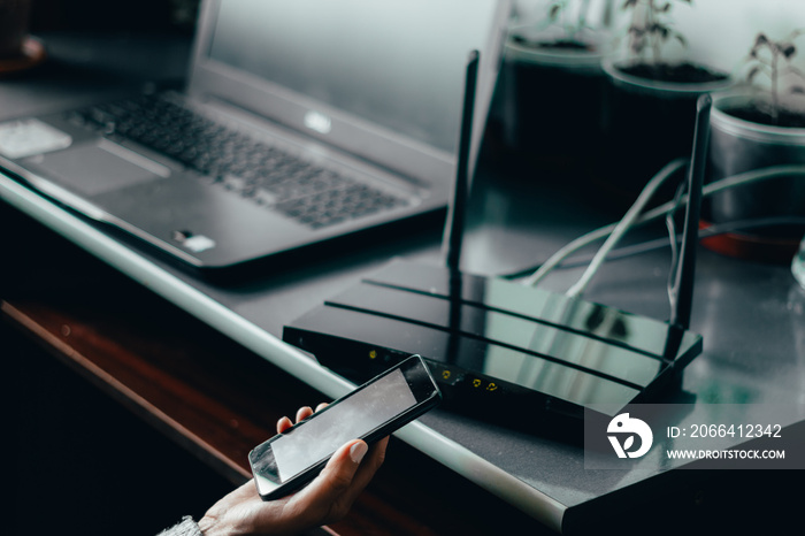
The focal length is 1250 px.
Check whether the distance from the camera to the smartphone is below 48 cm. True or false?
false
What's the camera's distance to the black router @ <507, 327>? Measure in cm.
76.7
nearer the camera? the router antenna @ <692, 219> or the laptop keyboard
router antenna
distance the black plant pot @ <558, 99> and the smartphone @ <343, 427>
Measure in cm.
45.7
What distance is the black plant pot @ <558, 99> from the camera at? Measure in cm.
107.3
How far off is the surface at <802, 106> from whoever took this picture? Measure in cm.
96.4
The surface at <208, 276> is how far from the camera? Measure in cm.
85.9
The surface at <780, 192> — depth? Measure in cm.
93.4
